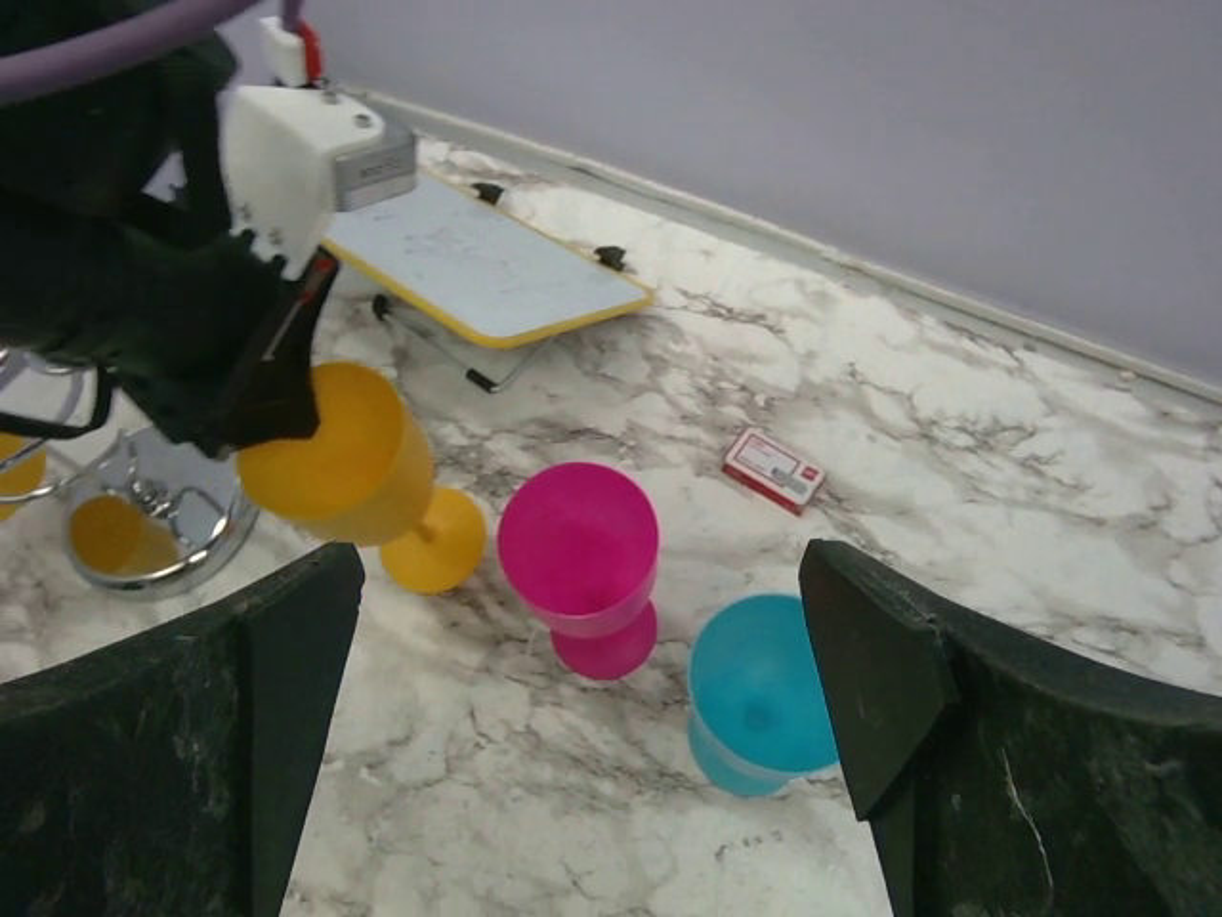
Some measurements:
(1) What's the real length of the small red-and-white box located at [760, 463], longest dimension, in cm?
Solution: 6.9 cm
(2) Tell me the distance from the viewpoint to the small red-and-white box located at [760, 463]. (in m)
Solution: 0.562 m
